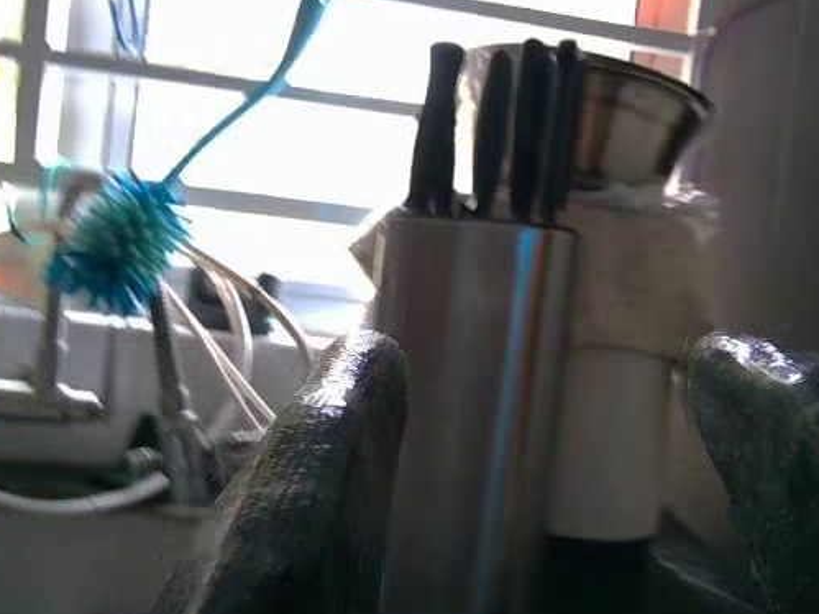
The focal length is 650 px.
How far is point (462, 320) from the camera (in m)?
0.34
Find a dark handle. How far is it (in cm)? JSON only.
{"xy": [435, 133], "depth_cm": 36.3}
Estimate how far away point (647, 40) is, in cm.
62.5
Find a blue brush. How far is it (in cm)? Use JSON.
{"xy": [114, 256], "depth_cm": 37.8}
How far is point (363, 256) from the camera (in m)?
0.47
